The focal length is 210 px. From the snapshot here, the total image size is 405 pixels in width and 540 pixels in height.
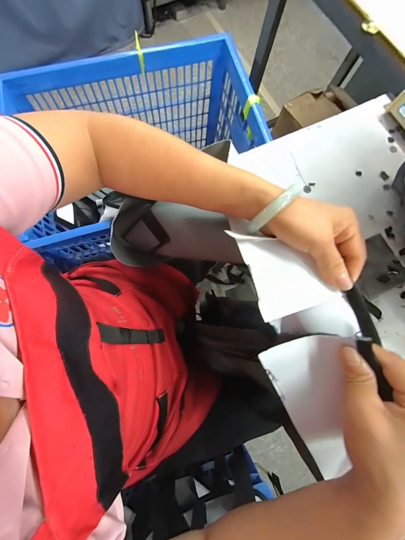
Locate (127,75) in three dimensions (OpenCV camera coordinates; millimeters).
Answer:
(-283, -715, 774)

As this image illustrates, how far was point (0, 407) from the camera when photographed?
0.538 feet

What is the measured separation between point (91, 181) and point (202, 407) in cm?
44.9

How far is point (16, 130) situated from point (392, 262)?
0.561 metres

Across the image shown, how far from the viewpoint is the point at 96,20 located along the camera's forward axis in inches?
47.60

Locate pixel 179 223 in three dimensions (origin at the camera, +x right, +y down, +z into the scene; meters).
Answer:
(-0.039, -0.072, 0.334)

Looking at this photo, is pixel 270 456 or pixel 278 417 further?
pixel 270 456

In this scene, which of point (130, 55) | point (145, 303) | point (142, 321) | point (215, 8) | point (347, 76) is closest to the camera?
point (142, 321)

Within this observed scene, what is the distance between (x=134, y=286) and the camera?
0.429 m

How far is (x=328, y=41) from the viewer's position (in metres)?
1.355

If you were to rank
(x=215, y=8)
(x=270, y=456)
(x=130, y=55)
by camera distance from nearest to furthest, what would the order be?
(x=130, y=55), (x=270, y=456), (x=215, y=8)

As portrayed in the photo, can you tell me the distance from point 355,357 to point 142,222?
13.58 inches

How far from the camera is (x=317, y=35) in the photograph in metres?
1.372

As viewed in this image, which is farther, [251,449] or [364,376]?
[251,449]

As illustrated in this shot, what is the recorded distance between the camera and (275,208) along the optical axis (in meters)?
0.214

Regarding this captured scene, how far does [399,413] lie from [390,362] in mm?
38

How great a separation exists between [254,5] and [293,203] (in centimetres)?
204.1

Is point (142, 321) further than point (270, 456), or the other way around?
point (270, 456)

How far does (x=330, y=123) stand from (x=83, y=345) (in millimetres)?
595

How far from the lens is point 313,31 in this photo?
4.516 feet

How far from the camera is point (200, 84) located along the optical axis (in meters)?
0.892

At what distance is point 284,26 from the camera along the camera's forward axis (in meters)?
1.438

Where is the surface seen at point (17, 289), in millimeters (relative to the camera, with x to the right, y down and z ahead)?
(-172, 19, 183)
